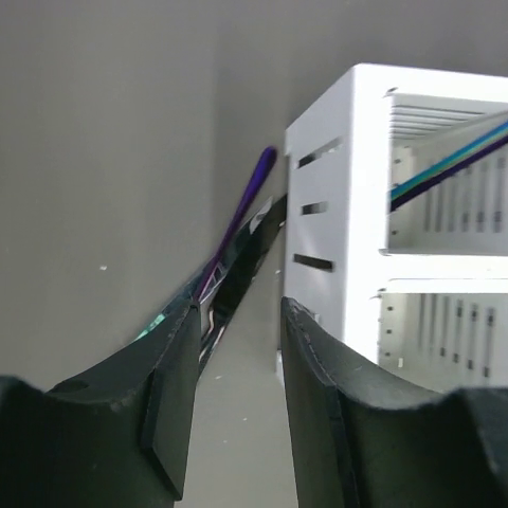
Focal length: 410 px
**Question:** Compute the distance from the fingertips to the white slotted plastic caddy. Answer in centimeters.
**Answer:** 10.3 centimetres.

